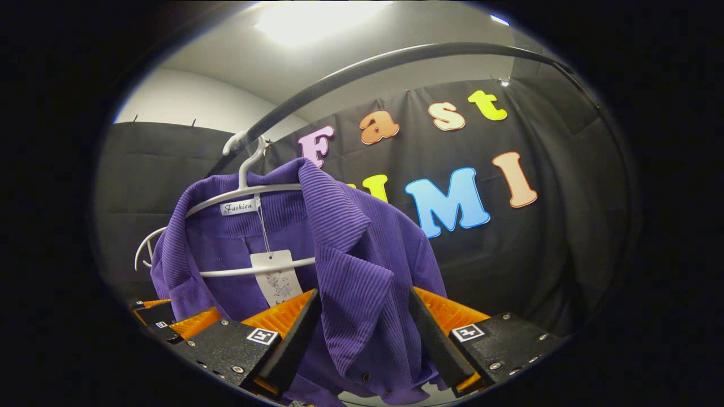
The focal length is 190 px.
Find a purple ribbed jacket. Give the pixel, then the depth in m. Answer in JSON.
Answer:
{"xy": [350, 254], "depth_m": 0.168}

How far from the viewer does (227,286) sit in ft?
0.540

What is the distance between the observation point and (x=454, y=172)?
78.7 centimetres

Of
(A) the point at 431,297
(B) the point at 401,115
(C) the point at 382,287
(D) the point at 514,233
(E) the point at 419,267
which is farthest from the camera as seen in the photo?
(B) the point at 401,115

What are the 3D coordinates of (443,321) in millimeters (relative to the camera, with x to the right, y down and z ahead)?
(50, 81, 84)

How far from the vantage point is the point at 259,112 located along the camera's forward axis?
151.8 cm

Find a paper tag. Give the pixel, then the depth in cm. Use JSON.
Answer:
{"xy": [274, 277], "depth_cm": 18.4}

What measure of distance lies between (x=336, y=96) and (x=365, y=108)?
4.870ft

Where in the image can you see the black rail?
[396,59]

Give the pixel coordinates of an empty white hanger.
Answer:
(138,256)

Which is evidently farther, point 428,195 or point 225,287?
point 428,195

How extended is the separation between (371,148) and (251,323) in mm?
1010

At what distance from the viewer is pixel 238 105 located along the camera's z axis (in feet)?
4.032

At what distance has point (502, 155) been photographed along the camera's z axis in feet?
2.215

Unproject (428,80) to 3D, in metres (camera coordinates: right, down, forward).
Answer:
(0.912, -2.011, 1.816)

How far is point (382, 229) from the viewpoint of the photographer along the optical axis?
19.0 centimetres

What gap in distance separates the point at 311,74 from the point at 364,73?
218.7 cm

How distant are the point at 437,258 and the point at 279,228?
0.750 meters

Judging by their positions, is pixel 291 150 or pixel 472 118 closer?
pixel 472 118

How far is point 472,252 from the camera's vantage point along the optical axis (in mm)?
703

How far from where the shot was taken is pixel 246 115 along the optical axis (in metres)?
1.324
